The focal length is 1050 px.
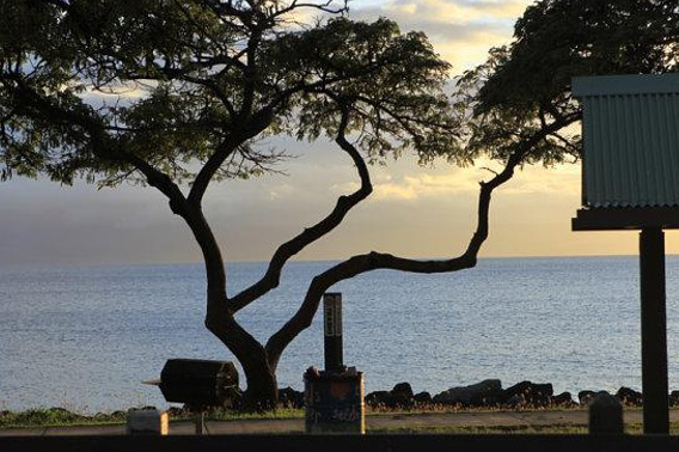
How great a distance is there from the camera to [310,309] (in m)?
23.6

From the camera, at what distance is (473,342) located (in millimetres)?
74716

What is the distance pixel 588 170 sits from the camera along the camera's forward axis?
442 inches

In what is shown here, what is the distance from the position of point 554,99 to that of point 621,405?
20.2 meters

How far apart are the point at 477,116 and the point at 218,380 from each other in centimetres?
1378

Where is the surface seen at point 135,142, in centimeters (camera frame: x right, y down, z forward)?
(-436, -178, 2248)

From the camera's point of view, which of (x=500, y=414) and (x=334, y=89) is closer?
(x=500, y=414)

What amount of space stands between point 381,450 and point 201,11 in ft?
45.8

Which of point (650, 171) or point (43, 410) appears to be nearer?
point (650, 171)

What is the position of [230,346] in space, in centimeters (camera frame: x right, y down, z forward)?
(-235, 258, 2255)

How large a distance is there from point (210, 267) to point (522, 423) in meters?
8.46

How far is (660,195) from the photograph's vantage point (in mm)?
10993

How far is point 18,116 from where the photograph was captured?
2225 centimetres

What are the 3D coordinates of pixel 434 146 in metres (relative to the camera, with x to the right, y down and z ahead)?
(2.26, -1.89, 25.12)

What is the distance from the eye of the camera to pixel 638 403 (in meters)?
25.6

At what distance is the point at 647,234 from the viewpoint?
1148cm

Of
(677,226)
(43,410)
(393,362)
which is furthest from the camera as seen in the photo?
(393,362)

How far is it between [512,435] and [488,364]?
184ft

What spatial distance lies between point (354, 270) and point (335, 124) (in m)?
3.83

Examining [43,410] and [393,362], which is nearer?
[43,410]

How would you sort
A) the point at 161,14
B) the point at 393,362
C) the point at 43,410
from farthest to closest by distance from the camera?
1. the point at 393,362
2. the point at 43,410
3. the point at 161,14

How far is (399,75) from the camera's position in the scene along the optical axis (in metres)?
23.6

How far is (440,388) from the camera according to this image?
49.2 m
